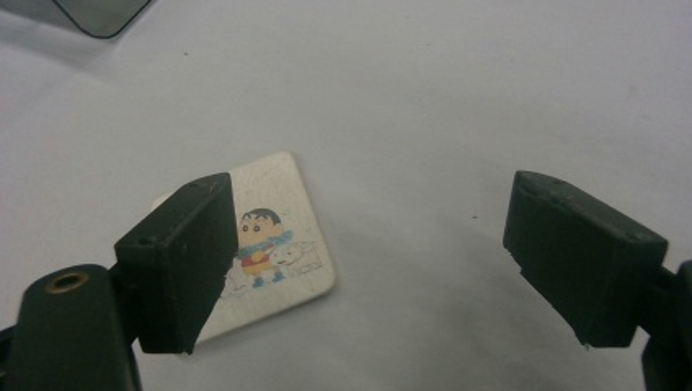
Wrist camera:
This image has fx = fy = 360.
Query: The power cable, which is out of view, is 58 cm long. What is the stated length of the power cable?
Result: 58 cm
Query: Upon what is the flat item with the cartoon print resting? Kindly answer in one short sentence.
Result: It is resting on a plain whitish surface.
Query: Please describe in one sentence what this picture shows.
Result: A wrist or gripper camera view shows two dark gripper fingers above a pale surface, with a light-coloured square bearing a cartoon print on the left and part of a grey object at the upper left.
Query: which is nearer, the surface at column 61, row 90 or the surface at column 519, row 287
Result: surface at column 519, row 287
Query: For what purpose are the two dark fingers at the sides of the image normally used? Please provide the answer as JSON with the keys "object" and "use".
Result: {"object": "gripper fingers", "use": "grasping and holding objects"}
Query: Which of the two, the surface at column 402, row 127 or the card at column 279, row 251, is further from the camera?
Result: surface at column 402, row 127
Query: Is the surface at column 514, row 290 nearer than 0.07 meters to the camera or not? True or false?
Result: false
